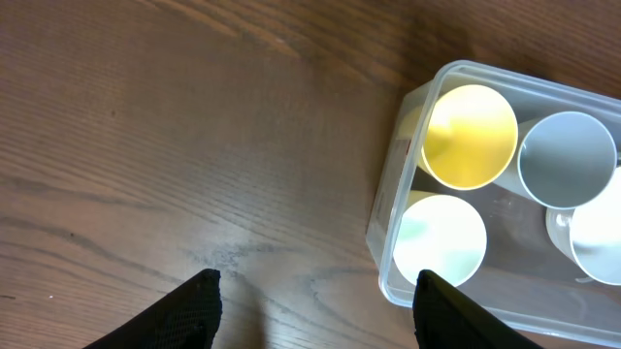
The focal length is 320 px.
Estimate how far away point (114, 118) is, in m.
0.297
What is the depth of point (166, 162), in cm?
30.6
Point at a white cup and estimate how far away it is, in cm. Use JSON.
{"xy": [559, 171], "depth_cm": 27.3}
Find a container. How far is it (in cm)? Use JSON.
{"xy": [527, 285], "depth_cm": 35.4}
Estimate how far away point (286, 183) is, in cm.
31.8
